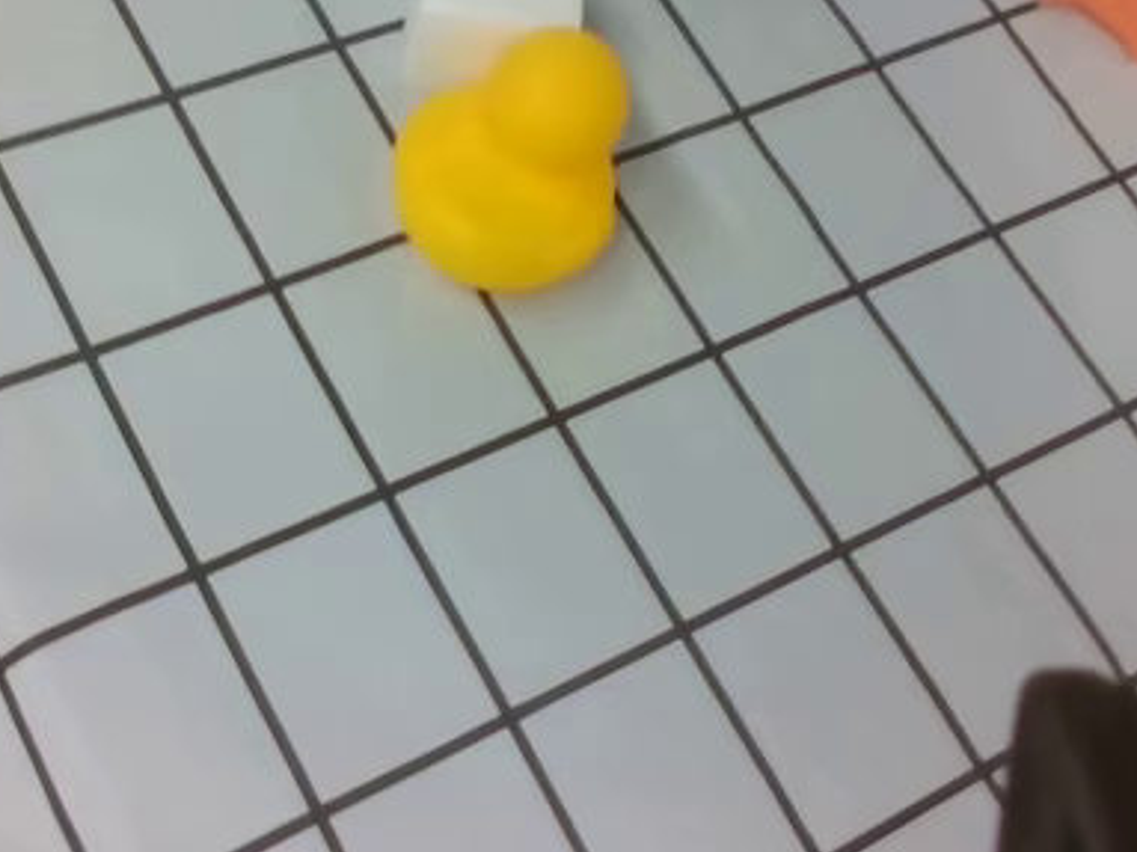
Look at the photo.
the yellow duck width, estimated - 4.2 centimetres
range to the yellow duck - 34.6 centimetres
